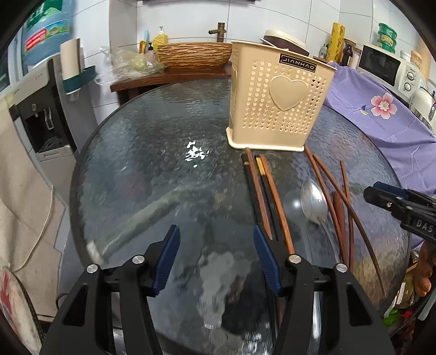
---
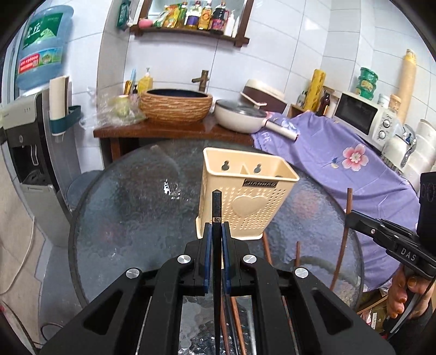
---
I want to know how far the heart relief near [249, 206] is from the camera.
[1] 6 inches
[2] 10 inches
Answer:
2
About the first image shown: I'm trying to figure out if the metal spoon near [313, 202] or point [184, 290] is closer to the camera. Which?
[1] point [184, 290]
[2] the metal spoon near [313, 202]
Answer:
1
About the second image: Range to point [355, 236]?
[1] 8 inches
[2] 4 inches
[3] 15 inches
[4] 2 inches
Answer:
3
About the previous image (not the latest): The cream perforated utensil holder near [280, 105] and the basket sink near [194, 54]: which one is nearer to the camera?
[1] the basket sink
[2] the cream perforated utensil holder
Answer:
2
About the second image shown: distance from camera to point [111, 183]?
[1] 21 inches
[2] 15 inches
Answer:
2
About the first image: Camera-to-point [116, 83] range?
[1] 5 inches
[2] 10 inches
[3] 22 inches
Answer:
3
